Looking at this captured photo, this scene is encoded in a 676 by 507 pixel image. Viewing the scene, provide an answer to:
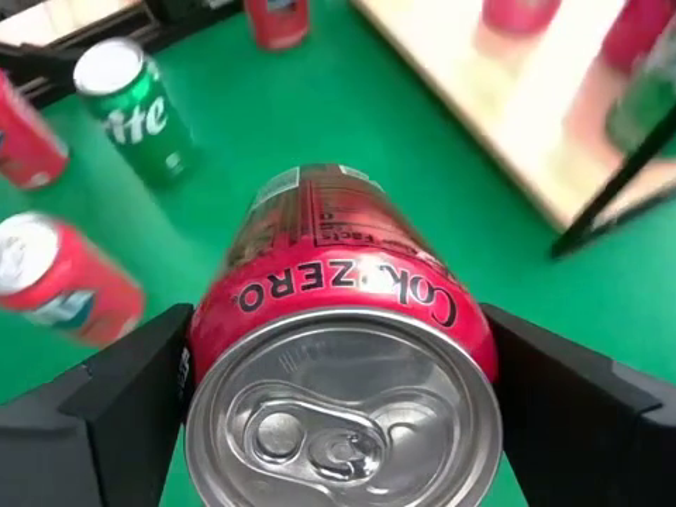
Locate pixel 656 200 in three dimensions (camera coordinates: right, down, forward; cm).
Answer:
(24.9, -4.2, 37.7)

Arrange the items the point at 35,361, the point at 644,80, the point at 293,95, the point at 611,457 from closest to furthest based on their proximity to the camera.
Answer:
the point at 611,457 → the point at 644,80 → the point at 35,361 → the point at 293,95

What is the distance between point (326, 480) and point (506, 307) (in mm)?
312

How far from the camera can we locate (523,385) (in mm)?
88

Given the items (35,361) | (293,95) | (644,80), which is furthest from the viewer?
(293,95)

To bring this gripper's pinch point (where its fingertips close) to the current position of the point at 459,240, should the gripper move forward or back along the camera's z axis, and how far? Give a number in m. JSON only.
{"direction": "forward", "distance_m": 0.279}

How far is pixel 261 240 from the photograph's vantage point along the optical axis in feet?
0.306

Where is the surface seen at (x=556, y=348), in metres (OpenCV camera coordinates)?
(0.039, 0.017, 0.085)

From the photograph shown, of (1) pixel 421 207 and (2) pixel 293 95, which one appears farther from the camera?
(2) pixel 293 95

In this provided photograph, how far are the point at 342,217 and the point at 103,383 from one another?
2.17 inches

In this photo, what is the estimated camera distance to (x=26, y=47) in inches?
17.07

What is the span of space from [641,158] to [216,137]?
13.70 inches

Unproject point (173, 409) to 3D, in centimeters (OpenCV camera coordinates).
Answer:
(-3.2, 3.0, 8.5)

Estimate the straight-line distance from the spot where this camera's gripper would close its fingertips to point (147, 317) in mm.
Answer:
310

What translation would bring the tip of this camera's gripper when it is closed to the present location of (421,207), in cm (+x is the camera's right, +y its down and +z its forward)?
(7.1, -5.7, 29.4)

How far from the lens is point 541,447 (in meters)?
0.084

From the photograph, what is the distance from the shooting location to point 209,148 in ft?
1.448

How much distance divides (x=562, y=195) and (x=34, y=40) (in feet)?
2.012

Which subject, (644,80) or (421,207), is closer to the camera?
(644,80)

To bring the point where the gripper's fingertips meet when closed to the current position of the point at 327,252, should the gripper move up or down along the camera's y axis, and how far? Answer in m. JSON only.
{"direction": "up", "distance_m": 0.018}

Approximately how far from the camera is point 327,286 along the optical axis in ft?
0.243

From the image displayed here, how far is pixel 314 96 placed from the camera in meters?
0.461

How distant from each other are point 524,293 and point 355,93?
0.247 metres

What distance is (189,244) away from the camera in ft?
1.306

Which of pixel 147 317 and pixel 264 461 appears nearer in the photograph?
pixel 264 461

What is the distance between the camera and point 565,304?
36.3 cm
